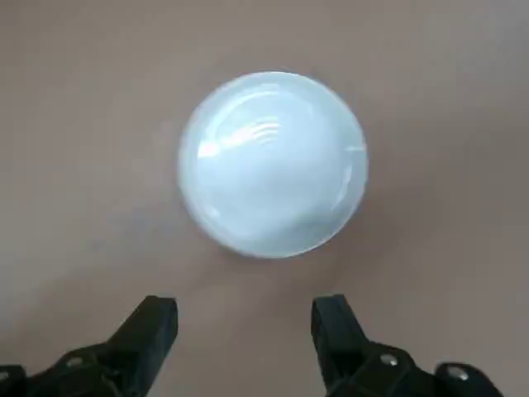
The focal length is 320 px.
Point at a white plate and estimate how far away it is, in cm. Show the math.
Pixel: (273, 156)
Endpoints: (178, 165), (367, 165)
Size in pixels = 367 - 178 = 189 px
Real size ≈ 19.2 cm
Distance = focal length · real size / size in pixels = 320 · 19.2 / 189 = 32.5 cm
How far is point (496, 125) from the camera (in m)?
0.33
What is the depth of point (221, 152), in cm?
33.1
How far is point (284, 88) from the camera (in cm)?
31.7
